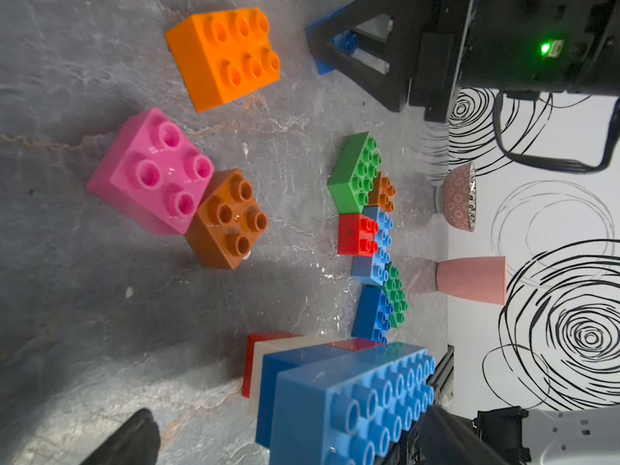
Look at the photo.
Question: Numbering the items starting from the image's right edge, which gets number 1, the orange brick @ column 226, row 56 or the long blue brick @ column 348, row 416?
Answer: the long blue brick

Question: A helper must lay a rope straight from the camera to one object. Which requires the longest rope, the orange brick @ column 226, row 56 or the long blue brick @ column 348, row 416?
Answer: the orange brick

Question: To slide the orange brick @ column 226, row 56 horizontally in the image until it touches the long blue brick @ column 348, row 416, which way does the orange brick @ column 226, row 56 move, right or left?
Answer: right

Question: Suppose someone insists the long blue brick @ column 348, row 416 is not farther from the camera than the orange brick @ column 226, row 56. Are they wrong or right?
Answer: right

